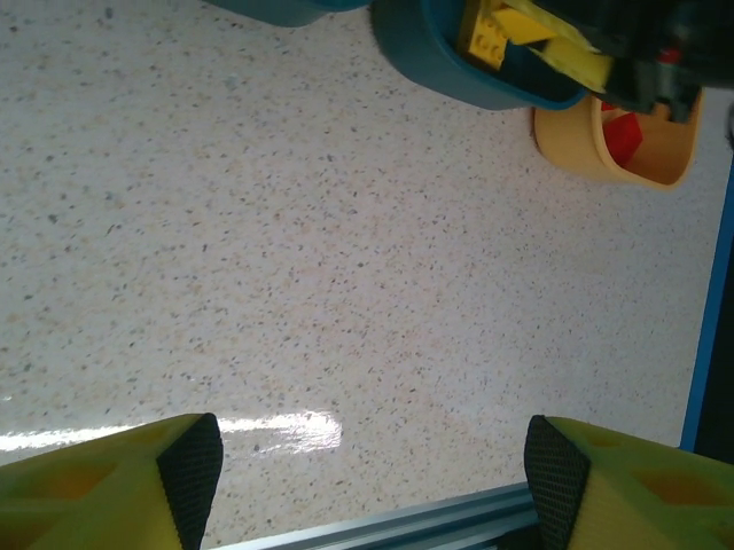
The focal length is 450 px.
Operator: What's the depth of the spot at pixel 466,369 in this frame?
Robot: 0.374 m.
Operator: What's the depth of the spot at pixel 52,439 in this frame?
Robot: 0.226 m.
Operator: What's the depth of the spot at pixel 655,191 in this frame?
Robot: 0.498 m.
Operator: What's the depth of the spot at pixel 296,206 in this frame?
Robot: 0.280 m.
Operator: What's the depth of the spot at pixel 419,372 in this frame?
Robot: 0.348 m.
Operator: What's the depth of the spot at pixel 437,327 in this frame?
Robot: 0.352 m.
